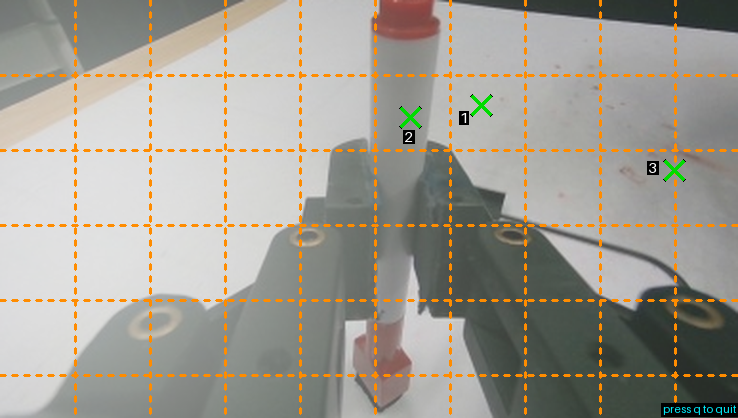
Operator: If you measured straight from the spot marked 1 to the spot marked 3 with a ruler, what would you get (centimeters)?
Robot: Looks like 11.8 centimetres.
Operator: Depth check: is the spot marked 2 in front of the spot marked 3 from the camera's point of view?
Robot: yes
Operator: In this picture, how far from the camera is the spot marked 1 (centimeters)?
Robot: 28.2 centimetres, roughly.
